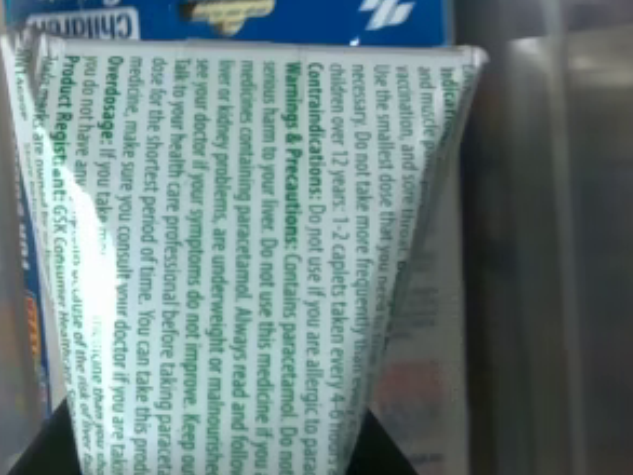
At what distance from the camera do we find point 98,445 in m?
0.068

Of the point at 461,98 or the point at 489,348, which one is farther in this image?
the point at 489,348

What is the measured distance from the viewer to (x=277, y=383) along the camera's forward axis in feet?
0.223

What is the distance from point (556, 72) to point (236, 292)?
15.4 cm

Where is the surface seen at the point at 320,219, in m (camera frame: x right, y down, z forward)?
(0.000, -0.002, 0.067)

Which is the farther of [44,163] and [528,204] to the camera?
[528,204]

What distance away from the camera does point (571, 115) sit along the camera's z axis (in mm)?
196

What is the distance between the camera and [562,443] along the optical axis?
0.213 meters

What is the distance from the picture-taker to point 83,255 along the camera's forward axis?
6.5 cm

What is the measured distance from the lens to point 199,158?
0.065 m

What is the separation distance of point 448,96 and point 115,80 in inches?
1.26

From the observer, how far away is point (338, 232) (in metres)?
0.067

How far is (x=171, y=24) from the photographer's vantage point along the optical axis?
15.2 cm

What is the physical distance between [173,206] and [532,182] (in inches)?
5.98

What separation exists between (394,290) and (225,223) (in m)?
0.018

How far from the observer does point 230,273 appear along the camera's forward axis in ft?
0.217

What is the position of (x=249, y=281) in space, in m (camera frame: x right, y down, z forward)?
(-0.006, 0.004, 0.066)

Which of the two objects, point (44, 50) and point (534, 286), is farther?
point (534, 286)

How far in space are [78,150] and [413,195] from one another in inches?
1.26

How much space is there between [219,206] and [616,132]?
16.2cm

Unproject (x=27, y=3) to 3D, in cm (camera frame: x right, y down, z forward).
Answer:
(-6.5, -5.3, 14.8)
